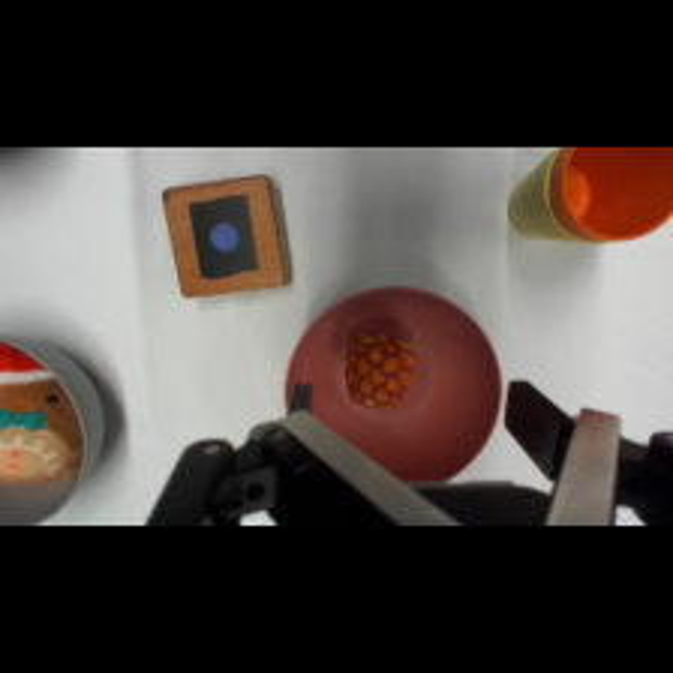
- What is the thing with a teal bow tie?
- A gingerbread man figure
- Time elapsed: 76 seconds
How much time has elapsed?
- 76 seconds
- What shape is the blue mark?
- The blue mark is a round dot.
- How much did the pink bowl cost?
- Can't tell from the photo
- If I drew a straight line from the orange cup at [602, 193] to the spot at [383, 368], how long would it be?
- Measured in 3D, the distance from the orange cup at [602, 193] to the spot at [383, 368] is 0.226 metres.
